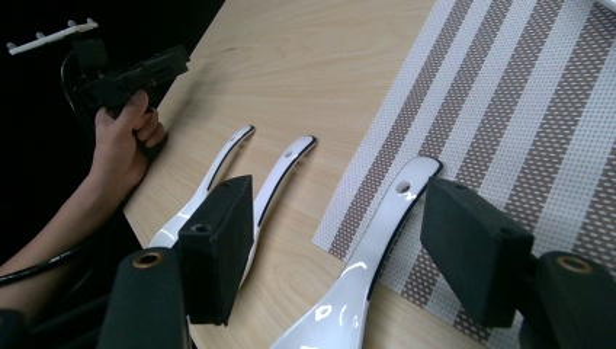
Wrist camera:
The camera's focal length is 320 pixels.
[request] Depth difference? point (256, 287) vs. the glossy white spoon near (363, 265). Report lengths in cm. No need to be exact. Answer in a sentence.
[reply] Point (256, 287) is 5 centimetres farther back.
[request] Guess how far point (477, 112) is from the lens. Report lengths in cm. No need to be exact. Tell me briefly.
[reply] Roughly 14 centimetres from the viewpoint.
[request] How far off is point (586, 166) from whoever took this picture, in cm? No need to be exact. Tell me briefly.
[reply] Close to 11 centimetres.
[request] The glossy white spoon near (363, 265) and point (414, 74): distance, in cm? No need to be exact. Tell me briefly.
[reply] About 11 centimetres apart.
[request] distance camera point (497, 301)
Report lengths in cm. No need to be exact. Tell me briefly.
[reply] About 7 centimetres.
